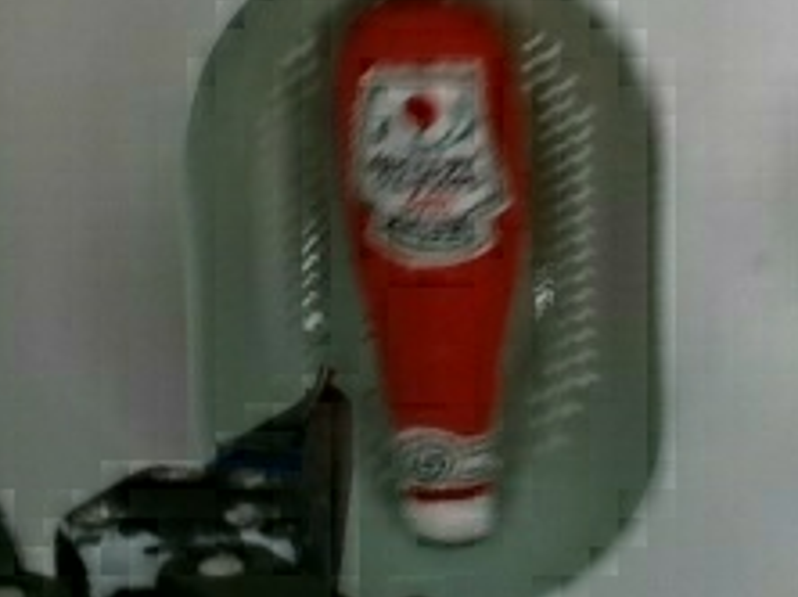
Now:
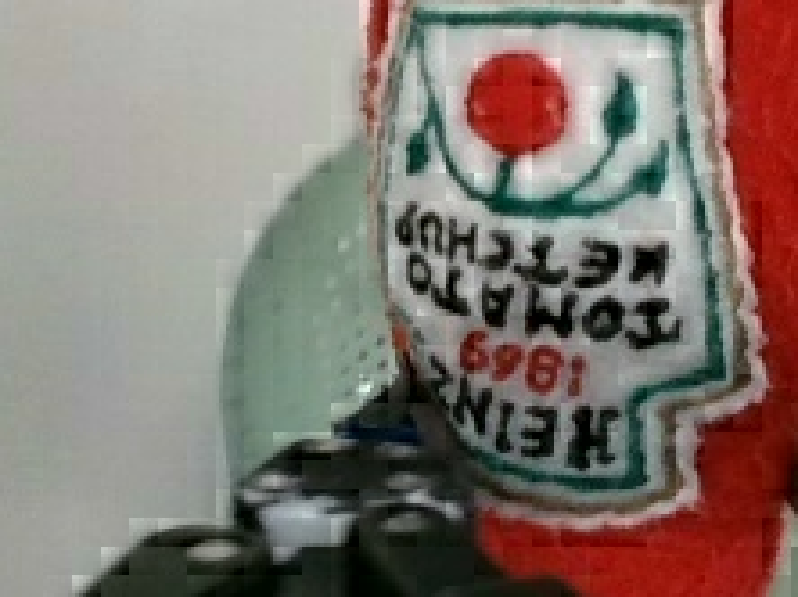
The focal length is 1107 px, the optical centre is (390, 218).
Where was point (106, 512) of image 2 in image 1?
hidden
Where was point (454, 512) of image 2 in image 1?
on the gripper
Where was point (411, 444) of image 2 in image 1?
on the gripper
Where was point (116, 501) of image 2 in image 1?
hidden
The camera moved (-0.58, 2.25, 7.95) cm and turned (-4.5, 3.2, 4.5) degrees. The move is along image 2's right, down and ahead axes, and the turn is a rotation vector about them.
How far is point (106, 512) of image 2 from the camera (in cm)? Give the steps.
In image 1: hidden, so can't triangulate
Depth ~ 35.2 cm
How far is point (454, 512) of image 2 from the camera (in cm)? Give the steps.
In image 1: it moves with the camera, so can't triangulate
Depth ~ 11.6 cm
